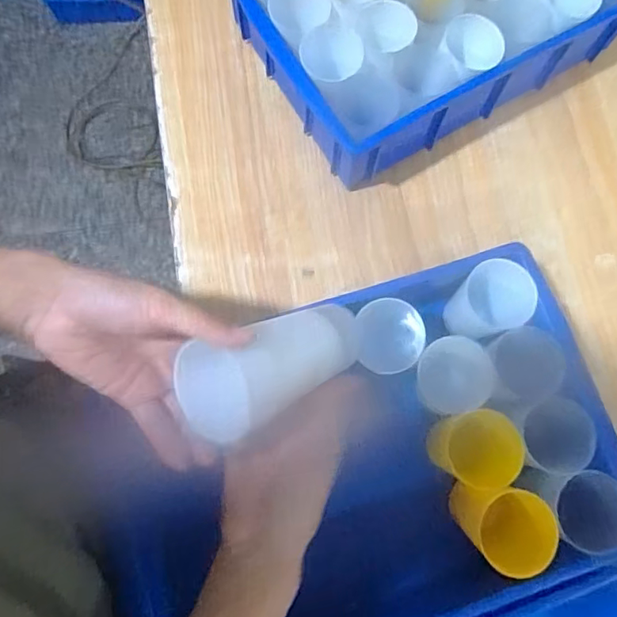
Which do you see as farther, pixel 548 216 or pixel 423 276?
pixel 548 216

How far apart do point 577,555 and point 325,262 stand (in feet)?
1.141

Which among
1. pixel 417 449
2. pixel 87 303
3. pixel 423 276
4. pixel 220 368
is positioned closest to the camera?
pixel 87 303

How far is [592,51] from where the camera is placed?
596 mm

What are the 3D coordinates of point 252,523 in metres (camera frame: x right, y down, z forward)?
(-0.034, 0.133, 0.339)

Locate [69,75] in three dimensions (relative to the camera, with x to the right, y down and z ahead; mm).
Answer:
(-647, -636, 1426)

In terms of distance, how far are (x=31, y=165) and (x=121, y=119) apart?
25.7cm

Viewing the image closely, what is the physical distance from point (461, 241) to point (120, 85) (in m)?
1.226

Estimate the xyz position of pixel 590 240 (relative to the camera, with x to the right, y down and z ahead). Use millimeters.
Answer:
(317, -78, 573)

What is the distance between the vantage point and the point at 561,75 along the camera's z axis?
0.606m

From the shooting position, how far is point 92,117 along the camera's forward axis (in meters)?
1.392

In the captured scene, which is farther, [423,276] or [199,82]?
[199,82]

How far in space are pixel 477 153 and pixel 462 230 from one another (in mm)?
100

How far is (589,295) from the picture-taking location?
22.32 inches

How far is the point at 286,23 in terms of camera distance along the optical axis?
51.1cm

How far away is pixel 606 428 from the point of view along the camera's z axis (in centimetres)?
42.8

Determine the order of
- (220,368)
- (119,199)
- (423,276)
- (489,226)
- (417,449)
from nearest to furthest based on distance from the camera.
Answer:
(220,368) → (423,276) → (417,449) → (489,226) → (119,199)

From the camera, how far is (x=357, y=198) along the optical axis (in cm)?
59.0

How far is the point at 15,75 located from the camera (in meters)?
1.400

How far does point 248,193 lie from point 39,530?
0.396 m

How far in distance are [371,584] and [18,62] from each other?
1.531 meters

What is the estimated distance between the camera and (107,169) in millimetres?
1374

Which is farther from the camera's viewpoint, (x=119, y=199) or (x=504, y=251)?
(x=119, y=199)
